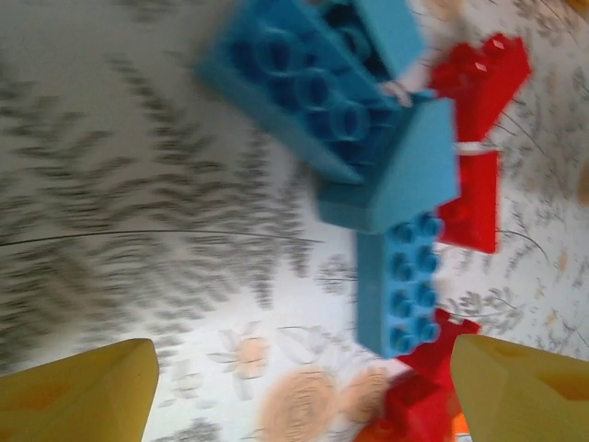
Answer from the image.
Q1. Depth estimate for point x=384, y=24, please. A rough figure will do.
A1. approximately 11 cm

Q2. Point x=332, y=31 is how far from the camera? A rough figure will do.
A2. approximately 12 cm

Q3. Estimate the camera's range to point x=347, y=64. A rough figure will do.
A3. approximately 11 cm

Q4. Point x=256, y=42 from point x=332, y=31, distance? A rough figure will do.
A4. approximately 3 cm

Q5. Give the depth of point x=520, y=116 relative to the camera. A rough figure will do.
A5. approximately 22 cm

